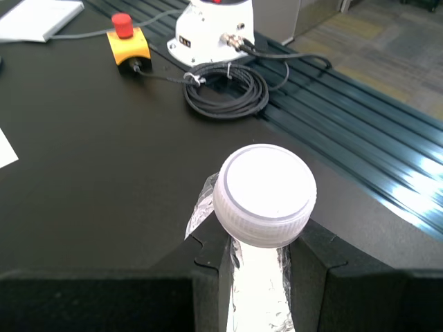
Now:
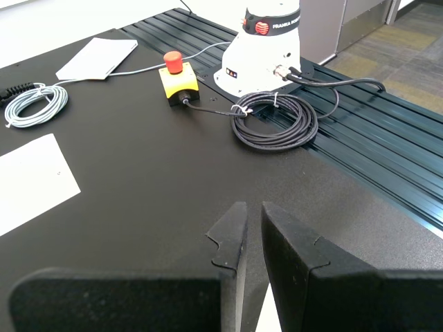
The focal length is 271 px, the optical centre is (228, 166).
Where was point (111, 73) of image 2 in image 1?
[54, 36]
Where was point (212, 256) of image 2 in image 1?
on the gripper
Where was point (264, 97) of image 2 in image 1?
[217, 68]
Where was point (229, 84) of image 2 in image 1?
[183, 54]
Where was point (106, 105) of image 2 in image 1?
[48, 70]
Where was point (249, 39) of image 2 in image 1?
[202, 7]
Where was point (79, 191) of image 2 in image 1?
[16, 158]
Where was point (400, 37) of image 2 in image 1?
[352, 26]
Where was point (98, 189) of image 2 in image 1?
[39, 156]
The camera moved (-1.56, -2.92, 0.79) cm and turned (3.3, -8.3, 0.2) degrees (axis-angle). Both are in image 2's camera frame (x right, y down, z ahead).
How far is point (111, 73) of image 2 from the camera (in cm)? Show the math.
In image 1: (54, 36)
Lens distortion: small
With the camera's turn undone = (54, 36) rotated by (-3.3, 8.3, -0.2) degrees = (108, 64)
Disparity in y = 64 - 73 = -9 px, too small to triangulate
Depth by eye ≈ 74.0 cm
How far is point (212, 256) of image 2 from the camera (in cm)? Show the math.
In image 1: it moves with the camera, so can't triangulate
Depth by eye ≈ 6.3 cm
